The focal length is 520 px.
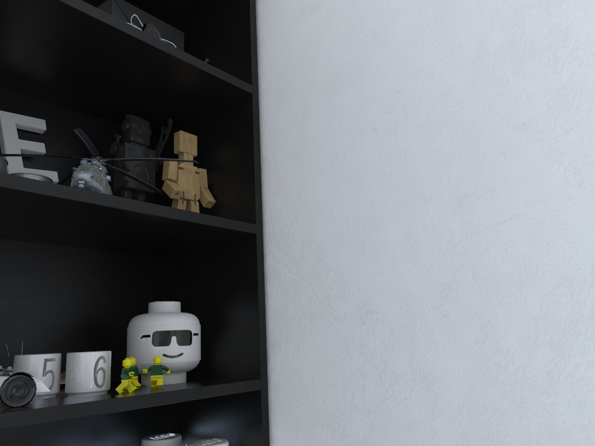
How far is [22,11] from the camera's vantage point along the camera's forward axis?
2.63ft

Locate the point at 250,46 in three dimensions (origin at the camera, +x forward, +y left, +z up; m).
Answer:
(1.13, 0.10, 0.39)

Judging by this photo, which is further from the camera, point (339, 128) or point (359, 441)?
point (339, 128)

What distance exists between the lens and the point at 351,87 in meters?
0.97

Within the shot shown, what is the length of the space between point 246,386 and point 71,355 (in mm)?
310

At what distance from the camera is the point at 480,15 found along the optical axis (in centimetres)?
83

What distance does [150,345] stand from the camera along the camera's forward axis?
0.94 meters

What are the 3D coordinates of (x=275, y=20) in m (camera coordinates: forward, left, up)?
(1.13, 0.05, 0.45)

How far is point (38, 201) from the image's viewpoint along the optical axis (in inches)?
29.1

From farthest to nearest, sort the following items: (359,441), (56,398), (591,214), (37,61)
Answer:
(37,61) → (359,441) → (56,398) → (591,214)

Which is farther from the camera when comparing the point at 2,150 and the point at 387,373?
the point at 2,150

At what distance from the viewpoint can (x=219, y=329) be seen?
1068 mm

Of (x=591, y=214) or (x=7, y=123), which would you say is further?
(x=7, y=123)

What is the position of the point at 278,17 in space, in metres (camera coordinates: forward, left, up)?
(1.12, 0.04, 0.46)

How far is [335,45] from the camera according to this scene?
101 centimetres

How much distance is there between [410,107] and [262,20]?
0.46m

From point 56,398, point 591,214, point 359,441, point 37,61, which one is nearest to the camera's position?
point 591,214

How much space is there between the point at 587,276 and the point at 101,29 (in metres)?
0.83

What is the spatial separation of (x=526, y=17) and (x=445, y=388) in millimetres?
576

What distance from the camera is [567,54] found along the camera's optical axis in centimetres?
74

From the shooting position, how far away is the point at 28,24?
83 centimetres

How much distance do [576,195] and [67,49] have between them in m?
0.86

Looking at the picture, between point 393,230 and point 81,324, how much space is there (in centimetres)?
67
